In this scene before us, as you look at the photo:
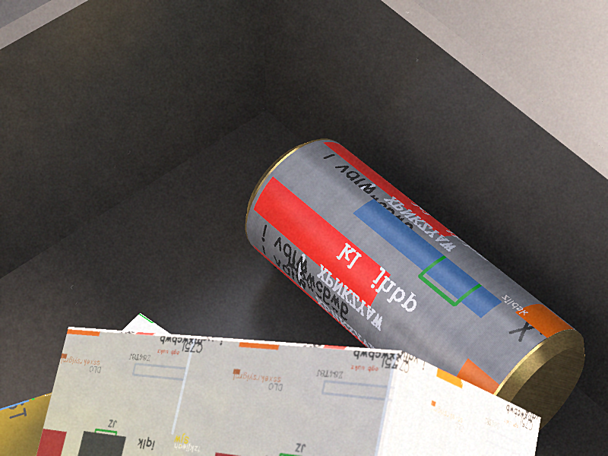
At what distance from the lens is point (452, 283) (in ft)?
1.632

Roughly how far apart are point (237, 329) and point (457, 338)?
0.110 meters

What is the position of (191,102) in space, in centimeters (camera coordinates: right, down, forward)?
(-4.7, -5.2, 59.2)

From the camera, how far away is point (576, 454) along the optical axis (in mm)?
531

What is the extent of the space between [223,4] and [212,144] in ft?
0.256

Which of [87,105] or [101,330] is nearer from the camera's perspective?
[101,330]

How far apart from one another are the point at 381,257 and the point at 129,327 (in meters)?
0.098

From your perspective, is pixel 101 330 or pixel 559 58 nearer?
pixel 101 330

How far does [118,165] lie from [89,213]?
0.025 metres

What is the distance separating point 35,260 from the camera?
585mm

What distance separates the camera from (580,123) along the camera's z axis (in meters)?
0.633

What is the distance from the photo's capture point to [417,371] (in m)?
0.357

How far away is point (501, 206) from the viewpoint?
521 mm

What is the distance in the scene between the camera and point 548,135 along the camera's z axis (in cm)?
47.3

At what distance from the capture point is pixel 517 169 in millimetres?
499

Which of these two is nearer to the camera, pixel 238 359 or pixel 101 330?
pixel 238 359

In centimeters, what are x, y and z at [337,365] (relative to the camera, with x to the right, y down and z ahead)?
(0.8, 3.5, 36.0)
